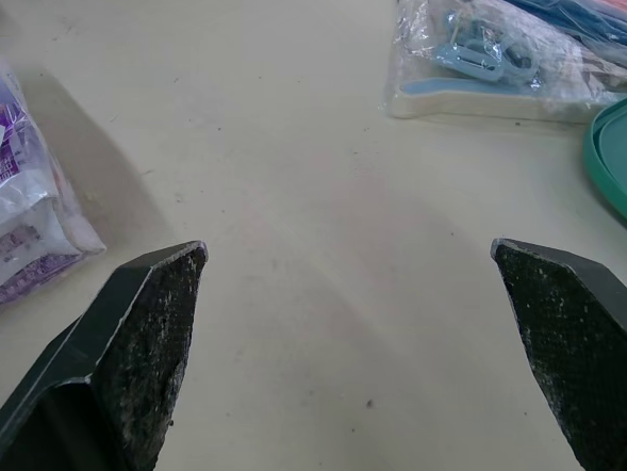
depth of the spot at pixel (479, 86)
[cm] Estimated at 24.4 cm.
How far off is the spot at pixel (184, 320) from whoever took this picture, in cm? The camera is 8.7 cm from the spot at pixel (184, 320).
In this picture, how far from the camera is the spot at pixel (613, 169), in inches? Close to 8.8 in.
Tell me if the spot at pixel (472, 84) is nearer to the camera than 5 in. No.
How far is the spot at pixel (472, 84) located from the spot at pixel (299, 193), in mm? I'd say 129 mm.
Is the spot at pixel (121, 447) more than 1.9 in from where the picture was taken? Yes.
